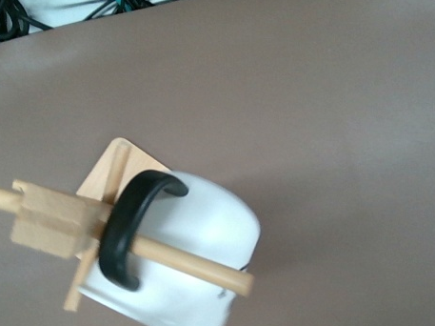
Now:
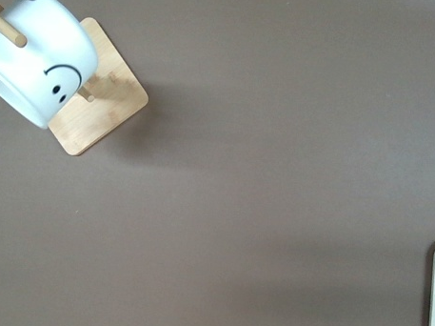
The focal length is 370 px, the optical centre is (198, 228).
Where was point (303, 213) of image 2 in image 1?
[427, 266]
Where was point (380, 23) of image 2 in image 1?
[431, 38]
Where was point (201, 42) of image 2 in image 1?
[251, 122]
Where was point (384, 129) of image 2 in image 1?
out of view
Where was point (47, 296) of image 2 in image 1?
out of view
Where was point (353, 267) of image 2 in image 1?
out of view
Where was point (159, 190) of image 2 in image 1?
[263, 301]
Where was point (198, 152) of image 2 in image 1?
[291, 242]
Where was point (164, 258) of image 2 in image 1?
out of view
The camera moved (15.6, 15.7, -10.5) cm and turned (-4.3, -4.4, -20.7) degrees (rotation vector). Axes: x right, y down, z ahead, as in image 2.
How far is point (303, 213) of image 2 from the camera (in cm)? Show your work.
Same point in image 1: (427, 266)
Lens distortion: small
Without the rotation = (427, 266) rotated by (4.3, 4.4, 20.7) degrees = (439, 326)
Shift in x = 439 − 303 = 136 px
Pixels from centre = 439 − 198 = 241 px
Depth = (focal length × move right − pixels from centre × move ahead) / shift = (370 × 15.6 − 241 × (-10.5)) / 136 = (5772 − (-2530.5)) / 136 = 8302.5 / 136 = 61.0 cm
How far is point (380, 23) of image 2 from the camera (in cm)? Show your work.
Same point in image 1: (431, 38)
Lens distortion: small
Without the rotation = (431, 38) rotated by (4.3, 4.4, 20.7) degrees = (545, 100)
Shift in x = 545 − 380 = 165 px
Pixels from centre = 545 − 198 = 347 px
Depth = (focal length × move right − pixels from centre × move ahead) / shift = (370 × 15.6 − 347 × (-10.5)) / 165 = (5772 − (-3643.5)) / 165 = 9415.5 / 165 = 57.1 cm
